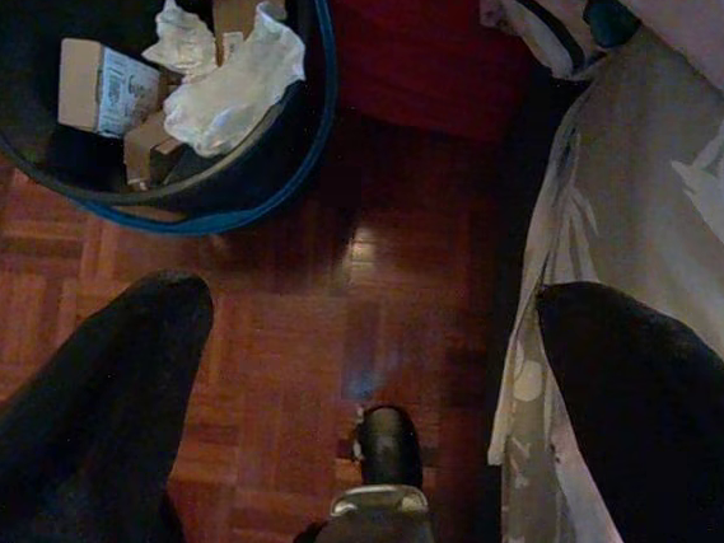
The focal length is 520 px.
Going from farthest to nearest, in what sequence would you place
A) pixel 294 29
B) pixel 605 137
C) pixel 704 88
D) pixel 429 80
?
pixel 429 80 → pixel 294 29 → pixel 605 137 → pixel 704 88

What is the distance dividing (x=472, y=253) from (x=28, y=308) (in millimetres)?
607

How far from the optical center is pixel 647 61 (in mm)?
289

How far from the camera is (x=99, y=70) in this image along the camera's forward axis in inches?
19.51

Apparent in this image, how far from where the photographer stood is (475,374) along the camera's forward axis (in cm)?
64.6

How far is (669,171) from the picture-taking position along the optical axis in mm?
259

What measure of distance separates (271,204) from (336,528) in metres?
0.31

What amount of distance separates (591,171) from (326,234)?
390mm

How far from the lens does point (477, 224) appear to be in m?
0.66

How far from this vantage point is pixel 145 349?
7.3 centimetres

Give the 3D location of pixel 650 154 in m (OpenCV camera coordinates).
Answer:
(0.153, -0.062, 0.271)

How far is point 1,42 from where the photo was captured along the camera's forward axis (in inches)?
17.72

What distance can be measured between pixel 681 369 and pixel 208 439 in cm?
67.1

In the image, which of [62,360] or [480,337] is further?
[480,337]

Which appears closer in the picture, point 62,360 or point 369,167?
point 62,360

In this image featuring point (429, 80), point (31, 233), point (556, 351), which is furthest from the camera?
point (31, 233)

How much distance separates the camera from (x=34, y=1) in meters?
0.47

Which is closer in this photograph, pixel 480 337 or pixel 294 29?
pixel 294 29

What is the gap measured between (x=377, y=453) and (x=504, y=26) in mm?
468

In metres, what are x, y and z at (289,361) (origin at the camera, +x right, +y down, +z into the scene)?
(-0.094, 0.116, 0.660)

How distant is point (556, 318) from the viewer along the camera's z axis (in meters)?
0.10

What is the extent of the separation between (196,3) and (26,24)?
0.579 feet

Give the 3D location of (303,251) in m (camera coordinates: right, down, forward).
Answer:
(-0.077, -0.026, 0.670)
